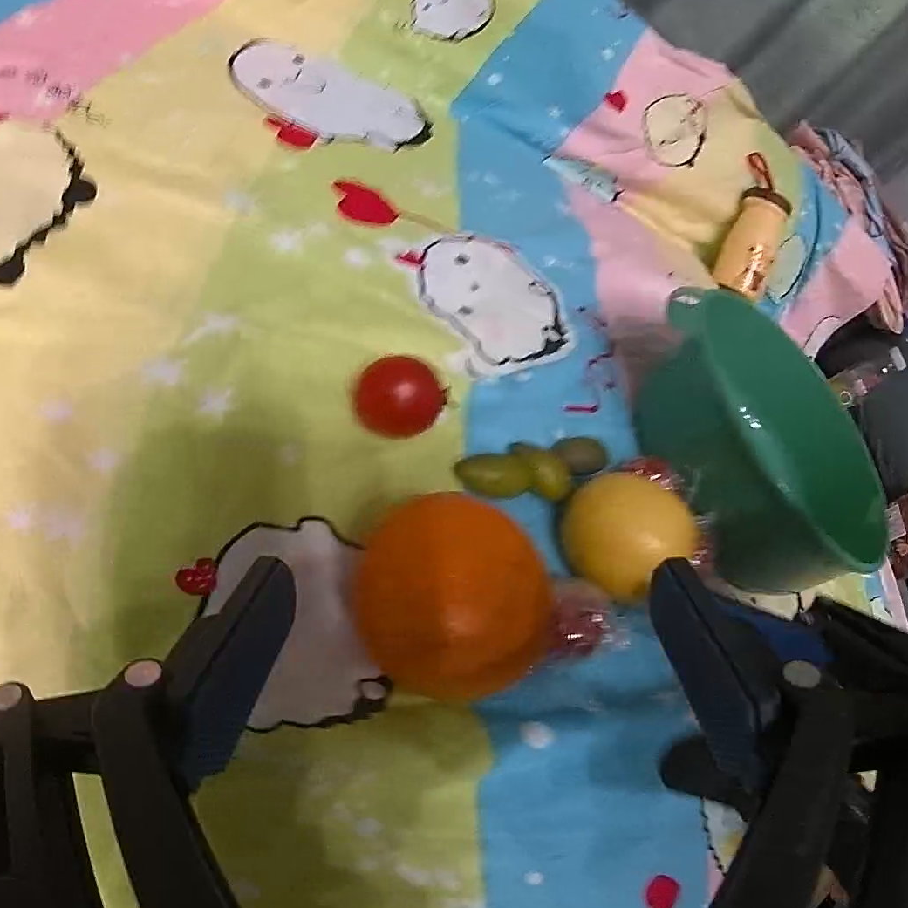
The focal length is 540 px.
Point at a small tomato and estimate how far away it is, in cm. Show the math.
Pixel: (401, 396)
Endpoints: (351, 397), (447, 397)
Span in pixels = 447 - 351 = 96 px
Actual span ≈ 3.7 cm
Depth = focal length · actual span / span in pixels = 540 · 3.7 / 96 = 20.8 cm
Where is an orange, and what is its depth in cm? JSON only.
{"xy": [452, 595], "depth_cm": 13.9}
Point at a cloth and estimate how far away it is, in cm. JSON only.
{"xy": [42, 420], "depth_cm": 12.8}
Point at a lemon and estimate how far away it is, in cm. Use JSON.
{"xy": [631, 534], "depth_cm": 20.0}
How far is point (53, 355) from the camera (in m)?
0.139
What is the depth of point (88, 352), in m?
0.148
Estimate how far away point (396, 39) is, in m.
0.401
